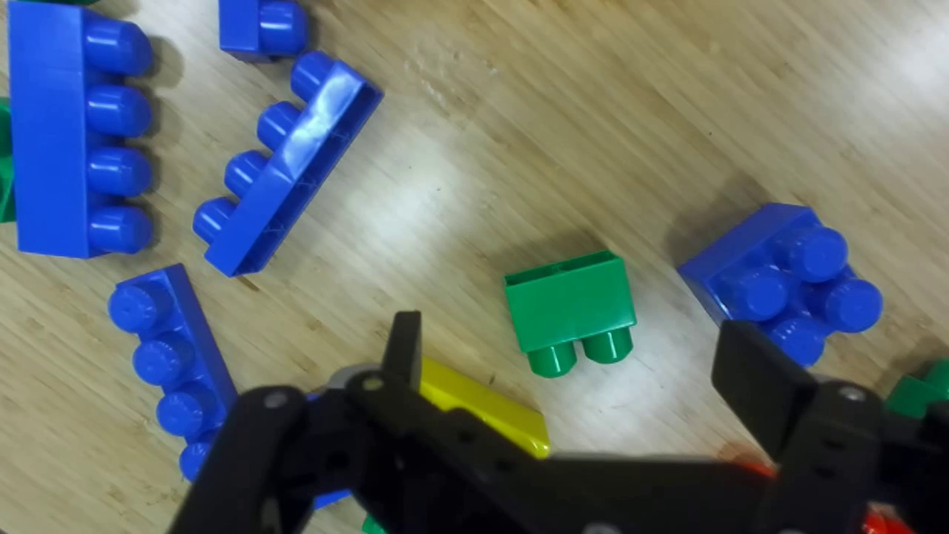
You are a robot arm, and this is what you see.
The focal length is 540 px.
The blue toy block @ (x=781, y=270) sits 0.271m from the camera.
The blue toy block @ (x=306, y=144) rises 0.034m from the table.
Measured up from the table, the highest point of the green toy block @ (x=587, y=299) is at 0.037m.
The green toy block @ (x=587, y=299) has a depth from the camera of 0.288m.
